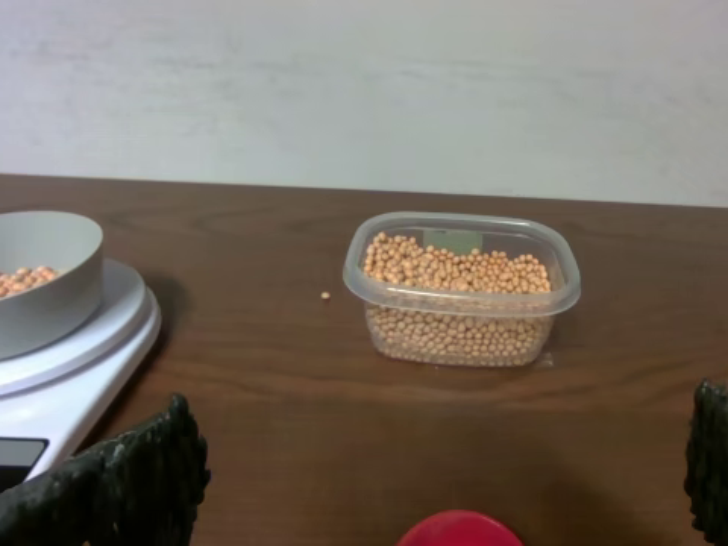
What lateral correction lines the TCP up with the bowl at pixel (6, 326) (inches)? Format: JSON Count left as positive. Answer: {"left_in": 9.1}
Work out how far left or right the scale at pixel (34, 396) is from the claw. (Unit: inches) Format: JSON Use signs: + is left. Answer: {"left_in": 9.1}
